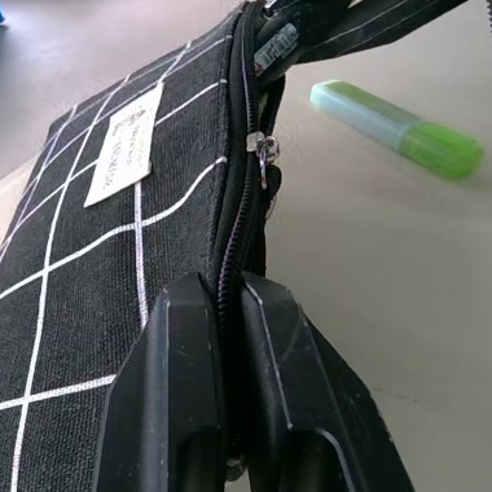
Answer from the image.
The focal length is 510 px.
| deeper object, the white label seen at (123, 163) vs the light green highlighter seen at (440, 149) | The light green highlighter |
